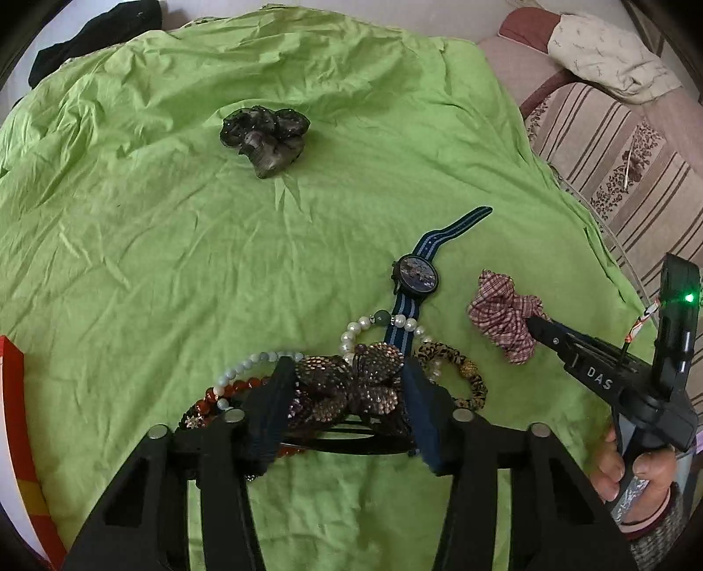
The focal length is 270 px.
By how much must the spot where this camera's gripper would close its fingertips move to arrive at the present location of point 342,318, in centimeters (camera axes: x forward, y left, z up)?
(5.3, 0.5, 1.8)

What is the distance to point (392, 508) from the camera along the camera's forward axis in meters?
0.119

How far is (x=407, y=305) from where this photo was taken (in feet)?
0.669

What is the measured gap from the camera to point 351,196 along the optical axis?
0.257m

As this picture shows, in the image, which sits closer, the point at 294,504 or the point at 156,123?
the point at 294,504

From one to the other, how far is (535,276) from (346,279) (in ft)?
0.710

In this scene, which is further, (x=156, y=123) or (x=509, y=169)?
(x=509, y=169)

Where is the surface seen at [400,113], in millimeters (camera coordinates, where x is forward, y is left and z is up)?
(340, -77, 274)

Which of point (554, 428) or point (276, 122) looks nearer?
point (554, 428)

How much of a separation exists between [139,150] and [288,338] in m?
0.318

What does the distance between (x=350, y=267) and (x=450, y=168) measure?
233 millimetres

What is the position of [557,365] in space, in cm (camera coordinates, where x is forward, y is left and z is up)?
(19.4, -19.7, -6.8)

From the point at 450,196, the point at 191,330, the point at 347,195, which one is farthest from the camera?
the point at 450,196

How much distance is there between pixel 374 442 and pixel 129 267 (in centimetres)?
20.9

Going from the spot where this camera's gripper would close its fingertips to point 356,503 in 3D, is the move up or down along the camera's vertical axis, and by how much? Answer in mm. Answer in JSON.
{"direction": "down", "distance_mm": 83}

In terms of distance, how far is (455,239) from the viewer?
0.850 ft

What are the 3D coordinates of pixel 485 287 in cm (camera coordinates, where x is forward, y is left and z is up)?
(18.1, -9.9, 0.5)

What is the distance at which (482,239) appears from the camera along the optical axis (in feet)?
0.876

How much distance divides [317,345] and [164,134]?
1.105 feet

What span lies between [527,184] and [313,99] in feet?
1.103

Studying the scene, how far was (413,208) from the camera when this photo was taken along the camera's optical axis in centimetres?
27.2

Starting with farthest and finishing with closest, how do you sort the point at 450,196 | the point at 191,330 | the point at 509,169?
1. the point at 509,169
2. the point at 450,196
3. the point at 191,330

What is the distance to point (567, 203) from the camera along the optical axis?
375mm

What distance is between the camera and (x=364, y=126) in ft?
1.081

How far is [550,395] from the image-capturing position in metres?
0.177

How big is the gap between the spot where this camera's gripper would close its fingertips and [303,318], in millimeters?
57

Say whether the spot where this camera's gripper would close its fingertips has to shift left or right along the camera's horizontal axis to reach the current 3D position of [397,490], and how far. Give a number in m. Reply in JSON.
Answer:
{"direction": "right", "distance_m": 0.028}
